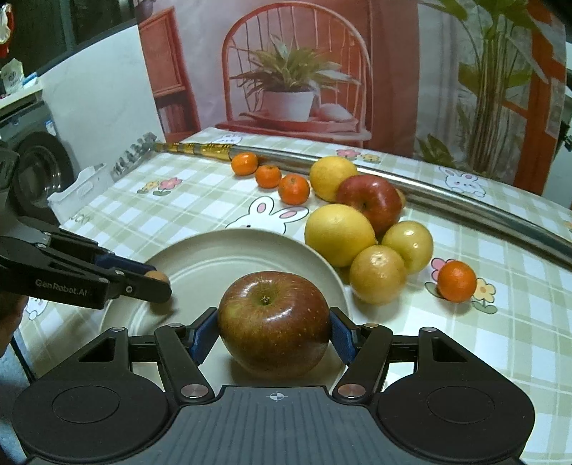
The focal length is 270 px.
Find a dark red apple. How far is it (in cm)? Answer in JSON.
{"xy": [272, 315], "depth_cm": 11.6}
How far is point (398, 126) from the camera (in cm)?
53.4
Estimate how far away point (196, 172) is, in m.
0.424
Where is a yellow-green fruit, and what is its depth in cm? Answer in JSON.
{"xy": [338, 231], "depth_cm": 21.0}
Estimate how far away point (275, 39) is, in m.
0.502
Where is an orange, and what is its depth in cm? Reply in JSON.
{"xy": [457, 278], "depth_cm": 17.5}
